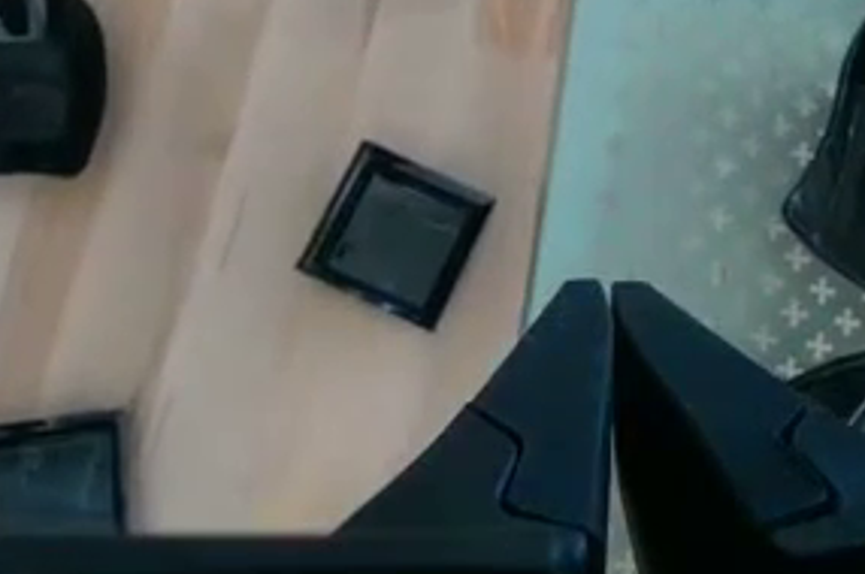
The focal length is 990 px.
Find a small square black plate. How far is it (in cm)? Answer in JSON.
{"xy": [391, 246], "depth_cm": 41.2}
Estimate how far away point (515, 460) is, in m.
0.067
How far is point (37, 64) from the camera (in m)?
0.409
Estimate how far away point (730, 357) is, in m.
0.086
